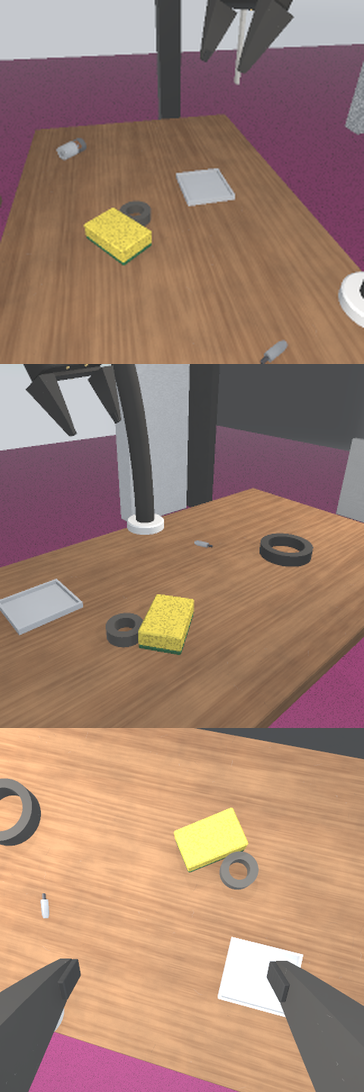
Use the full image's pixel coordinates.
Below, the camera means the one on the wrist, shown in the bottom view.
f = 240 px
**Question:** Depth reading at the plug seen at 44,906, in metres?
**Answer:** 0.388

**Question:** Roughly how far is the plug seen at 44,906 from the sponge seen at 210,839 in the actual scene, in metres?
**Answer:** 0.288

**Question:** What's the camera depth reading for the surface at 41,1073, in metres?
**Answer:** 1.059

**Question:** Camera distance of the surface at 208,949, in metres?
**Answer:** 0.383

